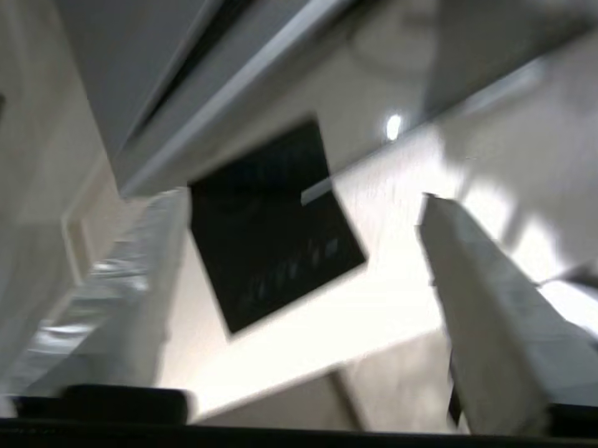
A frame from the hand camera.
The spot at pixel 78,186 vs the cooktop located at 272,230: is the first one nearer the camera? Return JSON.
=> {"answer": false}
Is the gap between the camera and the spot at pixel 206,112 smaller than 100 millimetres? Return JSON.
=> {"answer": false}
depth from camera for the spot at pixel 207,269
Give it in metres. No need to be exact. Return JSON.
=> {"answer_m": 0.71}
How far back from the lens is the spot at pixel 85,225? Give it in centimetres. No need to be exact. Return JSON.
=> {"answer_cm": 106}
